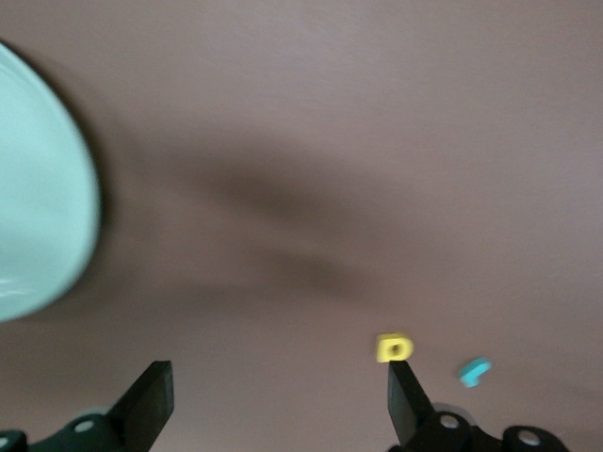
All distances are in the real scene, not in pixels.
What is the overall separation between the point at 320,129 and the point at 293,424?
261mm

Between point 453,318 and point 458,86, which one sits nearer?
point 458,86

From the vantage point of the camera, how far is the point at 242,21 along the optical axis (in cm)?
22.0

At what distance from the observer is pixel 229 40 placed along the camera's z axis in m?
0.22

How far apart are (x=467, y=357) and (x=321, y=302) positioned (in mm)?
143

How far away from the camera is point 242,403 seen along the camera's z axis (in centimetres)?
32.0

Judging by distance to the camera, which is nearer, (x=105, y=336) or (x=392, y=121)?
(x=392, y=121)

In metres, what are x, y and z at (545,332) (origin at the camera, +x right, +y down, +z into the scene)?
(0.209, 0.089, 0.313)

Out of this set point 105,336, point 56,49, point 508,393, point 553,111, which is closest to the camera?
point 56,49

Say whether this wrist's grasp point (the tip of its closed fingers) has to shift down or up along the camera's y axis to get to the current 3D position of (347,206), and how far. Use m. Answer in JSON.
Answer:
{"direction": "up", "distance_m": 0.079}

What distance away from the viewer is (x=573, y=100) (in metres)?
0.25

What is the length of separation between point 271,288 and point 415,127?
0.514ft

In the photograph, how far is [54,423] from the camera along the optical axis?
0.32m

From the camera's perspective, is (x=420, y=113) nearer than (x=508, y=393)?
Yes

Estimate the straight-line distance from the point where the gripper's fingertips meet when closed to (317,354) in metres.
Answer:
0.15

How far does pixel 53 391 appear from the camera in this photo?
0.30 metres

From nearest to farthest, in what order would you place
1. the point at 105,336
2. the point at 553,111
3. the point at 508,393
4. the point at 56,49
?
1. the point at 56,49
2. the point at 553,111
3. the point at 105,336
4. the point at 508,393

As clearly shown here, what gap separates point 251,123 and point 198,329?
6.52 inches

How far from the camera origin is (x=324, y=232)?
270 mm

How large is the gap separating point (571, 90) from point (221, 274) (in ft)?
0.91

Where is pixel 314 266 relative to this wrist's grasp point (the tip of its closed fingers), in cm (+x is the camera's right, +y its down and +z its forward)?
(1.8, -3.5, 11.4)

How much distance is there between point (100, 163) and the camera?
0.24m

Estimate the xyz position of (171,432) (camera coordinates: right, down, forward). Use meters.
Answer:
(-0.120, 0.183, 0.327)

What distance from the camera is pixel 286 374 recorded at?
31.2 centimetres

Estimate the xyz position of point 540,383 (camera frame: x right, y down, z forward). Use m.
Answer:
(0.217, 0.141, 0.333)

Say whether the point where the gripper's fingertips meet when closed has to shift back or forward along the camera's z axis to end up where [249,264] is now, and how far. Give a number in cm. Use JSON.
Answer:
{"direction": "forward", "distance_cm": 11.1}

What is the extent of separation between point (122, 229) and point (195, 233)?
0.168 feet
